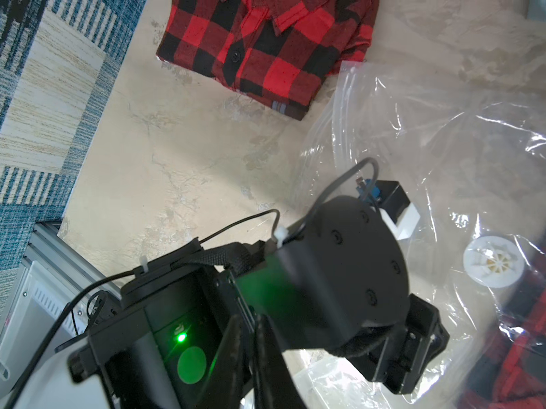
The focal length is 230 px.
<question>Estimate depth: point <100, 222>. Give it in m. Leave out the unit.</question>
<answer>0.407</answer>
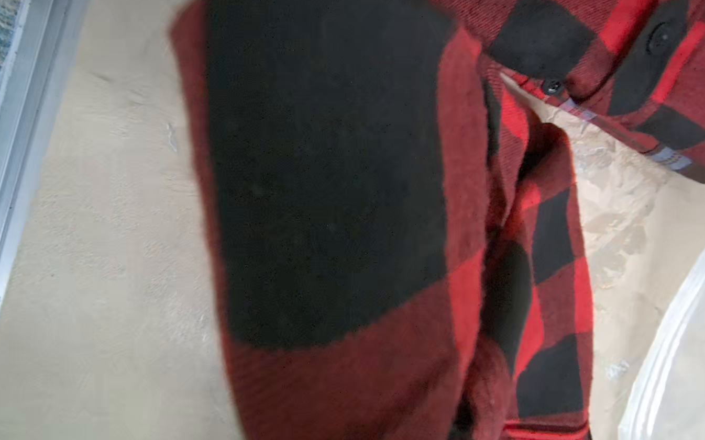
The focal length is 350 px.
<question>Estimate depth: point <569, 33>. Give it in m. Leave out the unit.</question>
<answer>0.139</answer>
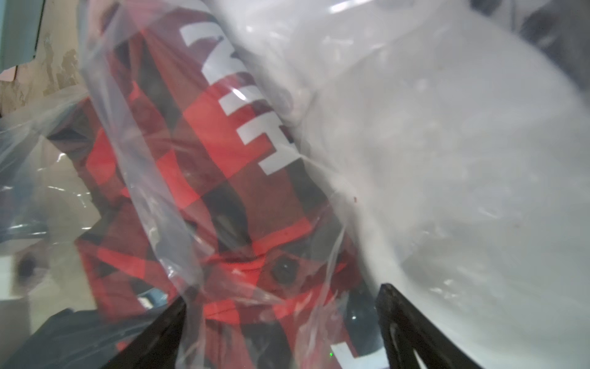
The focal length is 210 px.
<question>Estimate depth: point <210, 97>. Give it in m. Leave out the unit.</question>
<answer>0.095</answer>
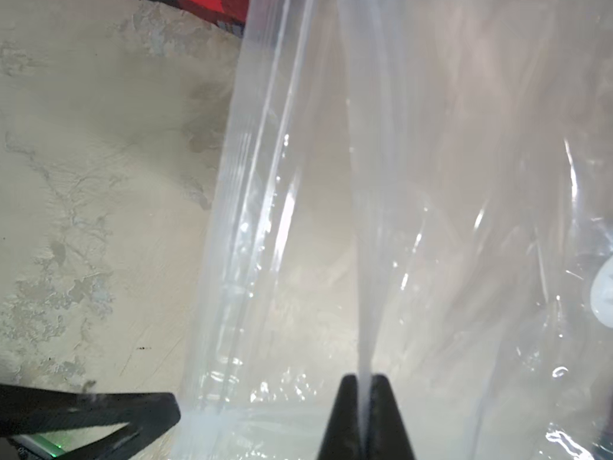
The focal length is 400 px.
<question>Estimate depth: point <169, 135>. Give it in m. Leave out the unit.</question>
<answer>0.332</answer>
